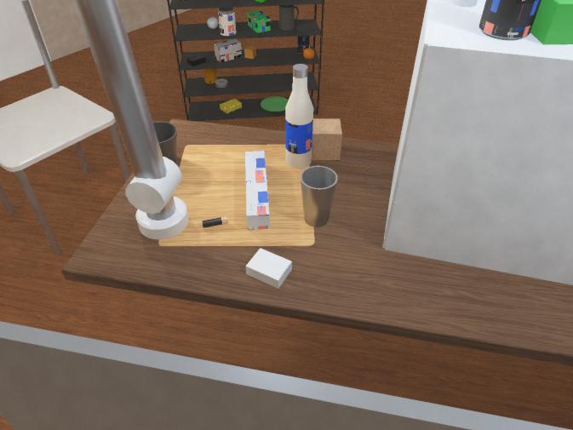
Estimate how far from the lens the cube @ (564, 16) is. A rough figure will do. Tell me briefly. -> Around 57 cm.
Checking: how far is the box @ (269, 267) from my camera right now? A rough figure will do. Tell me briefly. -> 80 cm from the camera.
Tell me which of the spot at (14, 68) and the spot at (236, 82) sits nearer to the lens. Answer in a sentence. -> It looks like the spot at (14, 68) is nearer.
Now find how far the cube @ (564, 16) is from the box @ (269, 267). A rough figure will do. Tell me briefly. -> Looks like 56 cm.
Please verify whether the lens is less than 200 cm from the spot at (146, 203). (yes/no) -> Yes.
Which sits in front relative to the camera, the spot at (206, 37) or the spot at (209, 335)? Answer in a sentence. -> Pretty sure it's the spot at (209, 335).
